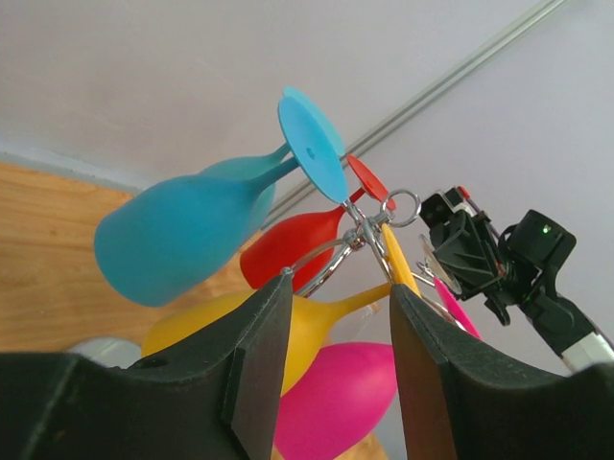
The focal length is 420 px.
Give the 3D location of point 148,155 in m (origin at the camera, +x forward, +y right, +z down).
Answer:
(0.683, -0.252, -0.119)

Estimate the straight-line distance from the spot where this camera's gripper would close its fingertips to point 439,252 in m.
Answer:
0.296

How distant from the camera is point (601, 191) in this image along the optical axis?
78.2cm

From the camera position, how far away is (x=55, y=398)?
0.112 ft

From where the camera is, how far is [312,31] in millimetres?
628

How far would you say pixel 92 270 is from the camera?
52.1 centimetres

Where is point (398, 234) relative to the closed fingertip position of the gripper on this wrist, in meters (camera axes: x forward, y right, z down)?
(0.807, 0.204, -0.010)

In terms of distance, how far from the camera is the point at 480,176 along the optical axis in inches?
34.90

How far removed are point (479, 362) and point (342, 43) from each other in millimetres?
695

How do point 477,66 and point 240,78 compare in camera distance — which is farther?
point 477,66

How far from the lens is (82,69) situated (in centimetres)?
50.2

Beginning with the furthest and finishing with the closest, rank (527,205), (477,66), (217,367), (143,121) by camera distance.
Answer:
(477,66) → (527,205) → (143,121) → (217,367)

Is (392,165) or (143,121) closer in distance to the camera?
(143,121)

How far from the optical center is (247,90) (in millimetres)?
669

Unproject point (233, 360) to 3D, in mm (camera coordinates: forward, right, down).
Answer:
(77, -13, 24)

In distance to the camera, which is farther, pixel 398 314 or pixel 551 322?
pixel 551 322

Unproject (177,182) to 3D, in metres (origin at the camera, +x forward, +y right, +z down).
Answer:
(0.330, -0.100, -0.037)

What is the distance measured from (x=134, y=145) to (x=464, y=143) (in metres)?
0.671

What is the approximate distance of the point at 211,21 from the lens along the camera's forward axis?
0.531 m

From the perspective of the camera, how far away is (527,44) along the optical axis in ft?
2.860

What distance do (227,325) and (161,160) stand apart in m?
0.664

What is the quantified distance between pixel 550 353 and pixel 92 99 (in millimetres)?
902

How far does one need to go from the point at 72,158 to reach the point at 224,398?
2.092 ft

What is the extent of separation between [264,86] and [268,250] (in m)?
0.349

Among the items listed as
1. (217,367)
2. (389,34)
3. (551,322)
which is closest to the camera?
(217,367)

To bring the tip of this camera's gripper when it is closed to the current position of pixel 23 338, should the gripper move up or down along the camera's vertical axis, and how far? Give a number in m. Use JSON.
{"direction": "down", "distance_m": 0.082}

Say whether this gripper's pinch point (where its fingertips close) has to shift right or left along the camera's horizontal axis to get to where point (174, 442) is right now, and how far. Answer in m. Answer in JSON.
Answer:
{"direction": "left", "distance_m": 0.029}
